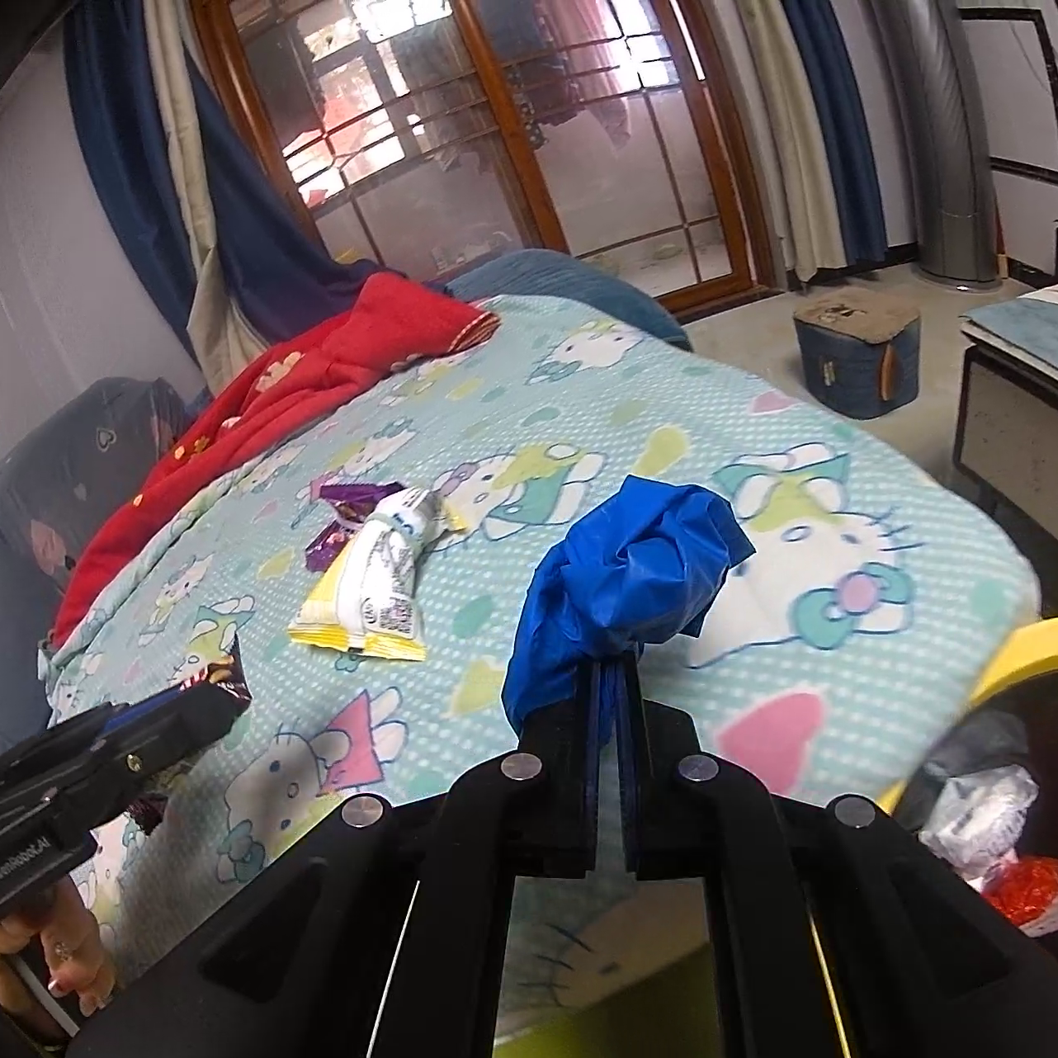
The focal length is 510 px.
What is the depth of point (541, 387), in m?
0.374
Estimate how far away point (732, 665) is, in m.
0.160
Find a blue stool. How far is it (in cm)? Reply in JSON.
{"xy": [853, 354], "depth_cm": 100.6}
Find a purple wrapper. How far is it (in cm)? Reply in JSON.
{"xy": [343, 512], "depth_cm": 28.8}
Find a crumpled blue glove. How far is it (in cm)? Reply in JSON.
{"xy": [626, 569], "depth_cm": 10.2}
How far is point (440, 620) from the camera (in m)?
0.226
